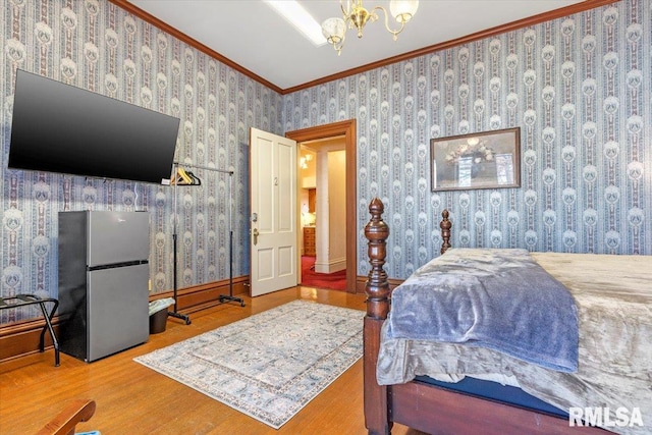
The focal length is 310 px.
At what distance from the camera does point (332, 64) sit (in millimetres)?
4117

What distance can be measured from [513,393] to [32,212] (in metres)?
3.24

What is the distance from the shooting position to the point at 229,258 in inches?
159

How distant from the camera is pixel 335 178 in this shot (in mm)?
6461

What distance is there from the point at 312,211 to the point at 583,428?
986cm

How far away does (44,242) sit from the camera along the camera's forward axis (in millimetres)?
2455

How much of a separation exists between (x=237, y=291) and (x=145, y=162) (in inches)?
78.5

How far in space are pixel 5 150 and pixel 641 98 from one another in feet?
17.2

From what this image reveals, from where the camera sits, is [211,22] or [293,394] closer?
[293,394]

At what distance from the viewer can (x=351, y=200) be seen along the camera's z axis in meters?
4.25

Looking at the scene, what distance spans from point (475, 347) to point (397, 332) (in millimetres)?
283

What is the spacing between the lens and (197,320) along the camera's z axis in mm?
3131

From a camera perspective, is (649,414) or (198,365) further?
(198,365)

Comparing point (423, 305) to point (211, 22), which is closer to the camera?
point (423, 305)

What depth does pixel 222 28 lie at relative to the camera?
3330mm

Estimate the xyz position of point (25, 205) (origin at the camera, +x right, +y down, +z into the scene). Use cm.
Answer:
(-225, -9, 236)

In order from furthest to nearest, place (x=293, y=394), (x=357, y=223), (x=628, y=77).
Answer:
(x=357, y=223) → (x=628, y=77) → (x=293, y=394)

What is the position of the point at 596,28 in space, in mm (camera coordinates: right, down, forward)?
(2571, -1801, 2992)

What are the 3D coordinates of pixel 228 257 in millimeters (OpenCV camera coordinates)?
(-1253, 512, 4055)

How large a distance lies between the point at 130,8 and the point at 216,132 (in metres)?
1.39

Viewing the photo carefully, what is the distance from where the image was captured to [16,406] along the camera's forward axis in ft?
5.48

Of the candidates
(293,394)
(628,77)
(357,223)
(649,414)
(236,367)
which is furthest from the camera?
(357,223)

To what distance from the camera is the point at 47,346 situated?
2.43 metres
